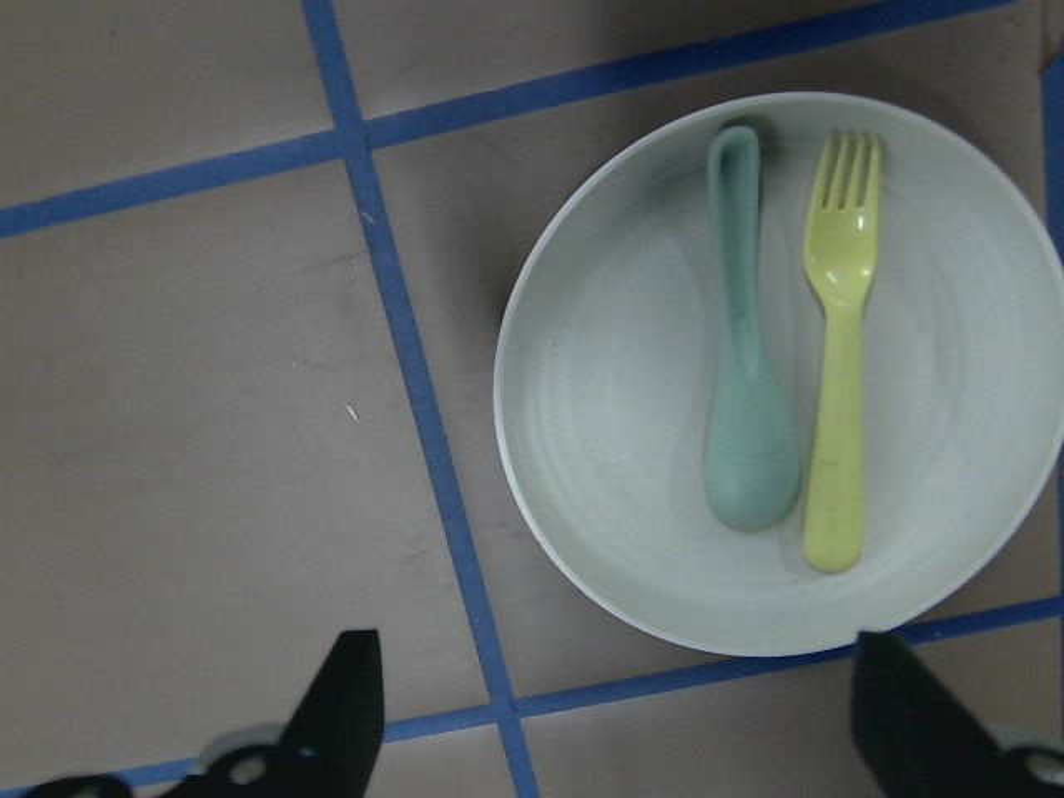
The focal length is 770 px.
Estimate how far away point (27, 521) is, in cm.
30.9
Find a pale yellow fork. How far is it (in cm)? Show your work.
Location: (843, 203)
Edges: (825, 571), (846, 136)
Size in the image = sqrt((846 - 825)^2 + (571 - 136)^2) = 436 px
Actual size ≈ 15.7 cm
Distance = focal length * actual size / size in the image = 770 * 15.7 / 436 = 27.7 cm
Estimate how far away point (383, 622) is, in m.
0.32
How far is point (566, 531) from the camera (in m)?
0.30
